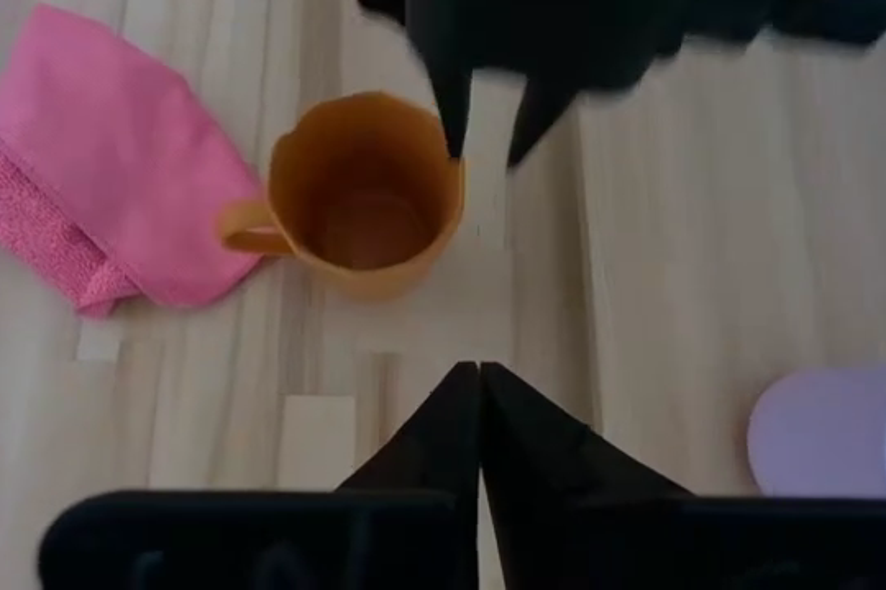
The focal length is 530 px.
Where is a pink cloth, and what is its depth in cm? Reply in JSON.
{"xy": [91, 172], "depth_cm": 29.6}
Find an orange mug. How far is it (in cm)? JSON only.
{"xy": [360, 210], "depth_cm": 33.7}
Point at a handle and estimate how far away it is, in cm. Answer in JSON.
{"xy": [246, 230], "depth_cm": 25.8}
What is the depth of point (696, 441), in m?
0.28
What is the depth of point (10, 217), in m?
0.28
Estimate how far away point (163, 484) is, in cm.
29.6
